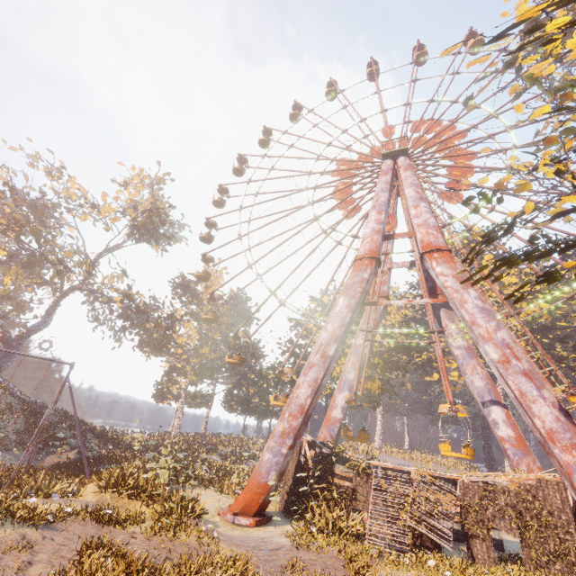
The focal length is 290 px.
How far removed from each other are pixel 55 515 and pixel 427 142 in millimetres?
36631

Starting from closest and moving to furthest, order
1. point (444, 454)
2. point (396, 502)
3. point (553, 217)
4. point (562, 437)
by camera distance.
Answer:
point (553, 217) → point (562, 437) → point (396, 502) → point (444, 454)

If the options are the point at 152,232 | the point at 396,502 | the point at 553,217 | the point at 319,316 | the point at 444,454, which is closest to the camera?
the point at 553,217

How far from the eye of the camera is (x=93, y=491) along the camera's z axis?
543 inches

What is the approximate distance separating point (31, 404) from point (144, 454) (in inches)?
441

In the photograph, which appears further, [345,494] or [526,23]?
[345,494]

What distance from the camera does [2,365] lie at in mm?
26953

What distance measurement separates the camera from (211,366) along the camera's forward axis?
172 feet

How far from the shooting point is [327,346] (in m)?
17.1

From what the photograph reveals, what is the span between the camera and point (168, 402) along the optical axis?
5284 cm

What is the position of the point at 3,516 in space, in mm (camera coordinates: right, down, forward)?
(-8762, 7018, 8859)

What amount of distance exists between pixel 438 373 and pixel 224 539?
51.2 m

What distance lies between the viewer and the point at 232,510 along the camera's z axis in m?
14.1

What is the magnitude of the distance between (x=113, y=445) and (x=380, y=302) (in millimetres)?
29146

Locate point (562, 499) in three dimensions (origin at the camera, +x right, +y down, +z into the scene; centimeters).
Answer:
(1161, 891, 1216)

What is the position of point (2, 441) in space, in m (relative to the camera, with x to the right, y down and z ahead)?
(-20.25, 10.87, 20.41)

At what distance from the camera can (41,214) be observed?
2955cm

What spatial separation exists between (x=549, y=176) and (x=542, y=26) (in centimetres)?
363

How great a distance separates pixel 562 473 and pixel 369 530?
7.99 m

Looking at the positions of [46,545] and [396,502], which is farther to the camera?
[396,502]

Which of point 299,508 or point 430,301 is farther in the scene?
point 430,301

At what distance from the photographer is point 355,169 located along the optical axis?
3103 centimetres

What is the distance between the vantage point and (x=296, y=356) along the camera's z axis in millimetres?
28609
